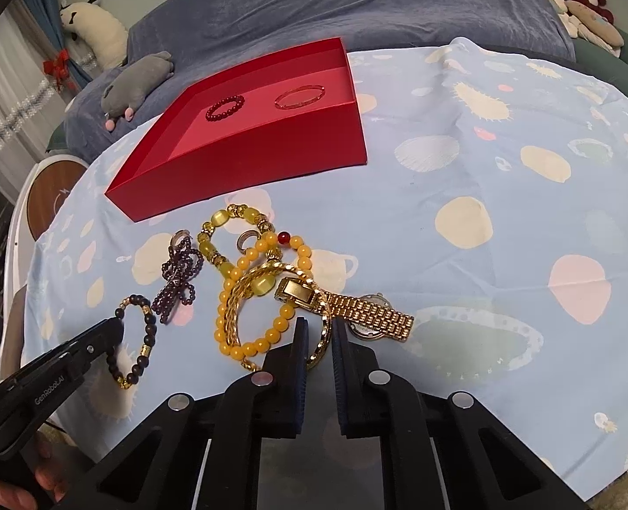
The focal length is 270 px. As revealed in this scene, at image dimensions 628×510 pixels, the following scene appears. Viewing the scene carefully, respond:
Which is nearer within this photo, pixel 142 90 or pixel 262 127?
pixel 262 127

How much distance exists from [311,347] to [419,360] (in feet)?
0.168

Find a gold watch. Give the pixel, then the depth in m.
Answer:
[362,310], 0.124 m

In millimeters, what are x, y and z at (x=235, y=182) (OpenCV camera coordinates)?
(-61, -57, 200)

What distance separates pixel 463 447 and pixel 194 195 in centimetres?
23.6

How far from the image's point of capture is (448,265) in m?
0.126

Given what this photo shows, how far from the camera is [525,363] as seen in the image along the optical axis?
0.287ft

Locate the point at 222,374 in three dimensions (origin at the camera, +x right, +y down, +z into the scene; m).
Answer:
(-0.049, 0.064, 0.129)

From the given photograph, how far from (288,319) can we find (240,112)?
0.288 m

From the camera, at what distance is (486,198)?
137mm

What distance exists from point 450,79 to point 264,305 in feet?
0.895

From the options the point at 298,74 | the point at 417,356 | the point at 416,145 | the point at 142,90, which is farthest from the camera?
the point at 142,90

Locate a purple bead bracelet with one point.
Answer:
(179, 284)

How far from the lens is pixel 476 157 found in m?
0.152

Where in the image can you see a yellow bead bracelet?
(271, 245)

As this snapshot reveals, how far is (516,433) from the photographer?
7.2 cm

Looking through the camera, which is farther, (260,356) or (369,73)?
(369,73)

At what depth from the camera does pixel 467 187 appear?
0.144m

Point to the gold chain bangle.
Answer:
[231, 310]

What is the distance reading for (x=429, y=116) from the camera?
0.195 m

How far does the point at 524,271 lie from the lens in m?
0.110
